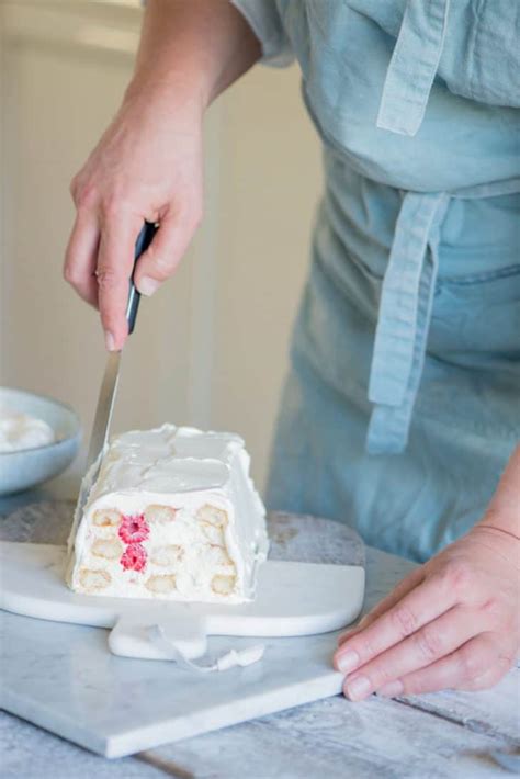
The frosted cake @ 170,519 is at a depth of 1.33 m.
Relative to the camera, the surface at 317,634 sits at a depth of 1.32 m.
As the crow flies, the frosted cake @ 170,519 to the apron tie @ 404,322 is 0.29 m.
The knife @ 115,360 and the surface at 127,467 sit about 0.10 m from each other.
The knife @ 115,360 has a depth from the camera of 1.45 m.
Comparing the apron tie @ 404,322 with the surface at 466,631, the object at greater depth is the apron tie @ 404,322.
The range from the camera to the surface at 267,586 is 1.38 m.
